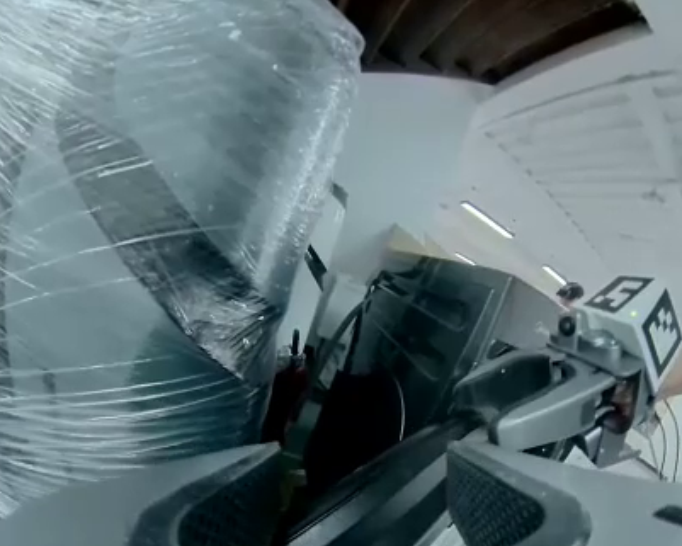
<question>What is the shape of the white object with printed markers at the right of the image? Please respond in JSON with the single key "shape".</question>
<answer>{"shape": "cube"}</answer>
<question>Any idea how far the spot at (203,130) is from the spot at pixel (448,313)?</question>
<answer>I get 42 cm.</answer>
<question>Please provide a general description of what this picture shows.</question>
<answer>The picture shows a tilted indoor view from a gripper-mounted camera, with a large object wrapped in clear plastic film on the left, dark equipment in the middle, and a white ceiling with lights in the background.</answer>
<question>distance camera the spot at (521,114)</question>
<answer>Approximately 165 cm.</answer>
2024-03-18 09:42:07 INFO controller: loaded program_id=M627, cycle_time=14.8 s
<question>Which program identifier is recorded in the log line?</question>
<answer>The identifier is M627.</answer>
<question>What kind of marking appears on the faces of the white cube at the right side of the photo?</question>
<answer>The faces of the cube bear black-and-white square patterns resembling fiducial markers.</answer>
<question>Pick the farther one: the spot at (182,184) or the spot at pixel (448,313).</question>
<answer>The spot at pixel (448,313) is deeper.</answer>
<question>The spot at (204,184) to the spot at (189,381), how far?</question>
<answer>Best guess: 20 cm.</answer>
